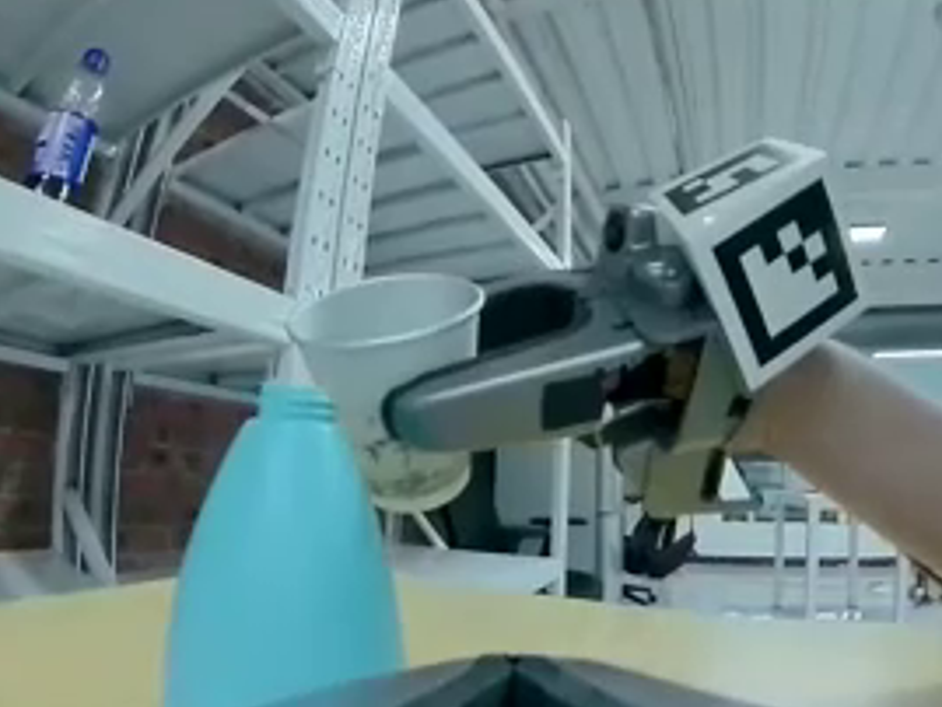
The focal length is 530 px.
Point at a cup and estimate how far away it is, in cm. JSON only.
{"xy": [393, 344], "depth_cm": 18.3}
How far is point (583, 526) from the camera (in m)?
2.20
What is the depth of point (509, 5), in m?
1.77
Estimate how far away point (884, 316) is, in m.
4.48
